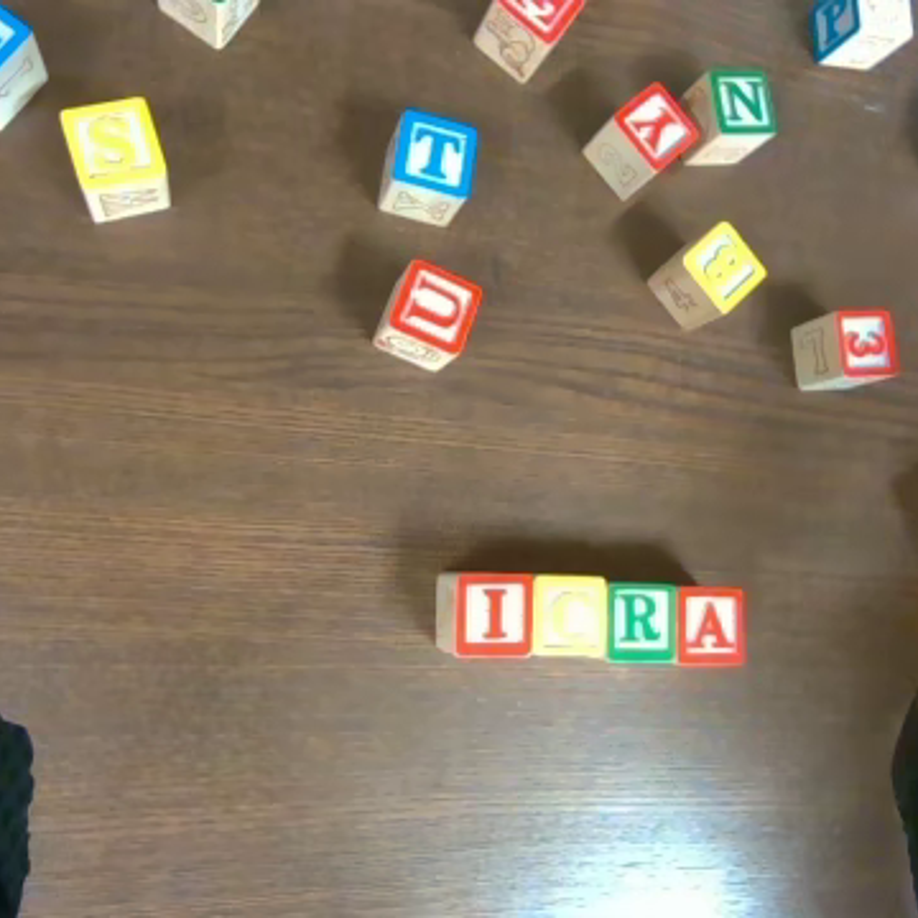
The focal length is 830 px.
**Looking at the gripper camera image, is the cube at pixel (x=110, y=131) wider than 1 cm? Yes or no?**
Yes.

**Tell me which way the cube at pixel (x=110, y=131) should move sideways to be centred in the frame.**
Right.

